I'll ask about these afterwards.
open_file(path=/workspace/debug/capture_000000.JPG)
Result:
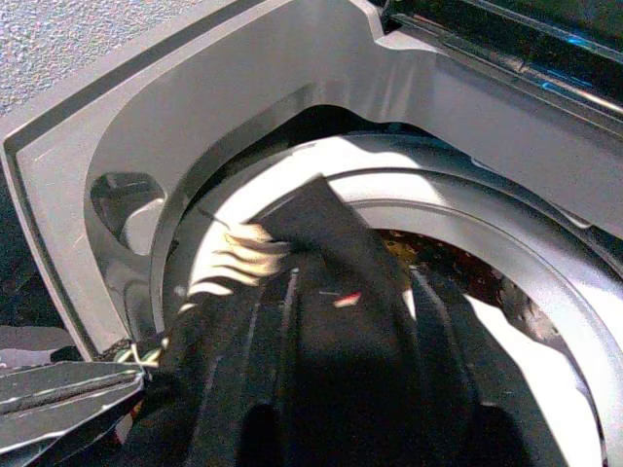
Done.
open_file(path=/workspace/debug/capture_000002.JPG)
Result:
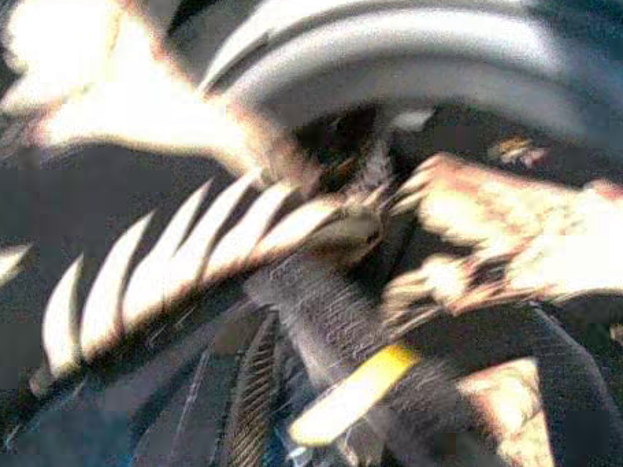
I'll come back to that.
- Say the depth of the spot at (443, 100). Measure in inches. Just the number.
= 17
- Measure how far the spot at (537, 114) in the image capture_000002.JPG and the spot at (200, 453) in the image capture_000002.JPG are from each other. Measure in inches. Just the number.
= 15
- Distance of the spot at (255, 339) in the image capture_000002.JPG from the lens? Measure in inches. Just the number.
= 4
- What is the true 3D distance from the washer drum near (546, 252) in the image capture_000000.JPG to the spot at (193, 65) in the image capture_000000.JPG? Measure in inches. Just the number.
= 12
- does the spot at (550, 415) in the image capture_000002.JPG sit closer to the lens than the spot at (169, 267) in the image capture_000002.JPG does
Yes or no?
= Yes.
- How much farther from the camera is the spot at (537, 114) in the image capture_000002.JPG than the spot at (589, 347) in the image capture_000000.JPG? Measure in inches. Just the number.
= 3
